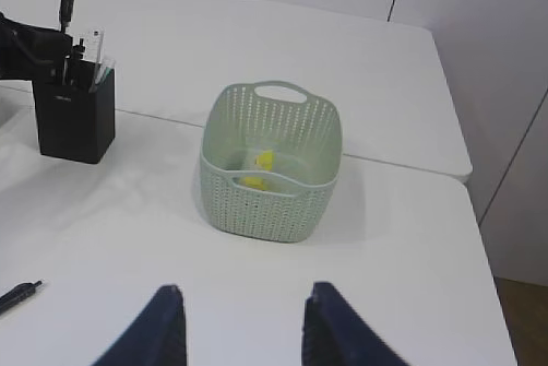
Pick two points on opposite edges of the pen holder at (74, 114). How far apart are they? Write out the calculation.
Actual span: about 9.2 cm
Opposite edges: (36, 113), (114, 112)
Span in pixels = sqrt((114 - 36)^2 + (113 - 112)^2) = 78 px
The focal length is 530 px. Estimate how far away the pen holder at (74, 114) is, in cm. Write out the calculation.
Depth = focal length * actual span / span in pixels = 530 * 9.2 / 78 = 62.5 cm
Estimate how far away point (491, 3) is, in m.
1.149
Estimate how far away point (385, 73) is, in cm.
99.3
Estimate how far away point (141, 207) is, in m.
0.620
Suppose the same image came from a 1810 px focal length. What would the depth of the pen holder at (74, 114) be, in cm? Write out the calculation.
Depth = focal length * actual span / span in pixels = 1810 * 9.2 / 78 = 213.5 cm
